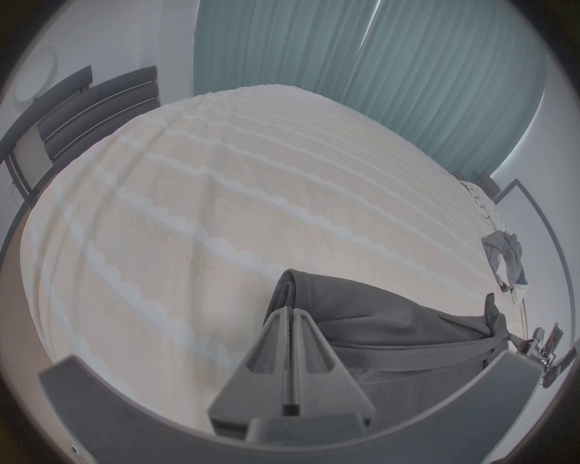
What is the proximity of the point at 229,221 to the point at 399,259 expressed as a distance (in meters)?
0.216

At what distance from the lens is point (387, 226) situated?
0.213 metres

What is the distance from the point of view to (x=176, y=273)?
0.111 m

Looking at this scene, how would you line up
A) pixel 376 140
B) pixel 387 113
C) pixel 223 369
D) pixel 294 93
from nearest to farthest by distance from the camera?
pixel 223 369
pixel 376 140
pixel 294 93
pixel 387 113

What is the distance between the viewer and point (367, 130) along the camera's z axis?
1.777 feet

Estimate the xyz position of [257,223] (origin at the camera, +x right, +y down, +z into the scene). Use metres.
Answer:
(-0.032, -0.009, 0.159)

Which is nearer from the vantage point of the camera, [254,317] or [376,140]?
[254,317]

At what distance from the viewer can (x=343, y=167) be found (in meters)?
0.275

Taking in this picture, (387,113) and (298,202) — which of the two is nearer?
(298,202)

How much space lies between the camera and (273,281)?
131 millimetres

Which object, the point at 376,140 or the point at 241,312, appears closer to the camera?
the point at 241,312

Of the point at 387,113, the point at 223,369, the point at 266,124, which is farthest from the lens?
the point at 387,113

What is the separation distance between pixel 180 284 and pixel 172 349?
0.051m

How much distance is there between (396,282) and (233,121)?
41.8 cm

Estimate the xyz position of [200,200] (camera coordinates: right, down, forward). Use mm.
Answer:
(-98, -35, 157)

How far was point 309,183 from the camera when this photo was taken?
22.0 cm

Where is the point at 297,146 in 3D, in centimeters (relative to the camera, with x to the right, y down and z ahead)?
(1.5, -16.4, 27.7)

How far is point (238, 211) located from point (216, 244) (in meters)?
0.045

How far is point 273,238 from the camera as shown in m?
0.154

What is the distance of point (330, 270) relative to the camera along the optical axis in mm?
151

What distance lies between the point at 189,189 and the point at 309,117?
1.461ft

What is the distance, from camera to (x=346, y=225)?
7.47 inches

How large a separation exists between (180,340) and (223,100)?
0.572m
